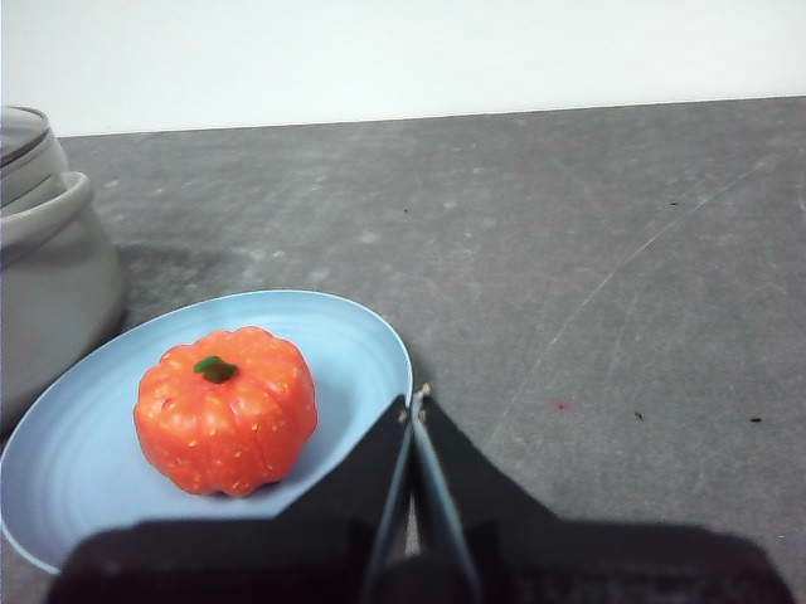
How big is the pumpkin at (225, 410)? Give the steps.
True size ~ 7.7 cm
Endpoints: (199, 339), (255, 490)
Apparent size = sqrt((255 - 199)**2 + (490 - 339)**2) = 161 px
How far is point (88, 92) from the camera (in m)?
0.825
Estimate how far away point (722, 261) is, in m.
0.384
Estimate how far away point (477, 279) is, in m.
0.401
